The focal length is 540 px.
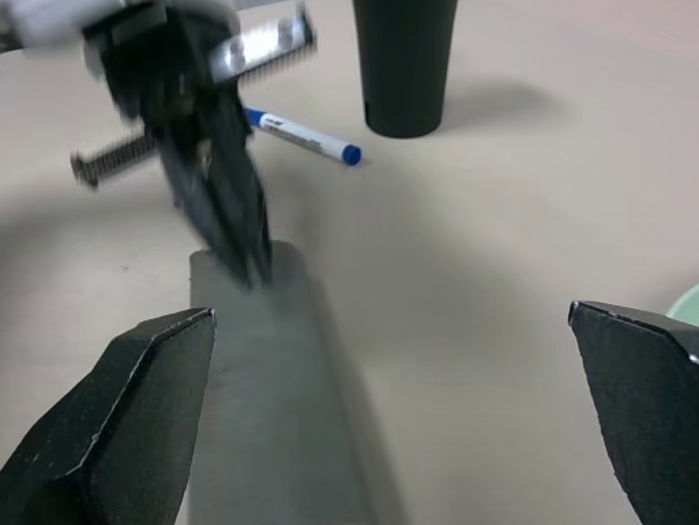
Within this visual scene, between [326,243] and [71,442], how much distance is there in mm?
238

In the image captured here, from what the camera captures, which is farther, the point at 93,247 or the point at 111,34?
the point at 93,247

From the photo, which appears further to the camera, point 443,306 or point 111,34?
point 443,306

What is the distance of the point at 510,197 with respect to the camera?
0.327 metres

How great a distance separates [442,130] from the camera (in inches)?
15.39

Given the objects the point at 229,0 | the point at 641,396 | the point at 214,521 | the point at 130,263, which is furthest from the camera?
the point at 130,263

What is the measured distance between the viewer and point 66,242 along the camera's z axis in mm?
319

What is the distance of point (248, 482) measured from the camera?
181 millimetres

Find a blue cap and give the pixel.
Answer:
(255, 117)

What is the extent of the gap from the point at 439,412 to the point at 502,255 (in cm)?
10.3

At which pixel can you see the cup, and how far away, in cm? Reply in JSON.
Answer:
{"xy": [402, 37], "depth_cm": 33.1}

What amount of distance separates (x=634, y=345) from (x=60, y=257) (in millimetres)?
312

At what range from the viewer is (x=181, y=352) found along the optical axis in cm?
8.6

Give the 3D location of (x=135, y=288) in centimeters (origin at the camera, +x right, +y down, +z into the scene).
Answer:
(-11.6, 1.4, 28.7)

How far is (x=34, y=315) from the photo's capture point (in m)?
0.276

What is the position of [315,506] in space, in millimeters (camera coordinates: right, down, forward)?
(-11, 80, 175)

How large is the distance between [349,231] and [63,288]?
0.531 ft

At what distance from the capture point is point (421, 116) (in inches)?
14.57

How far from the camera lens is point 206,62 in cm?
19.8
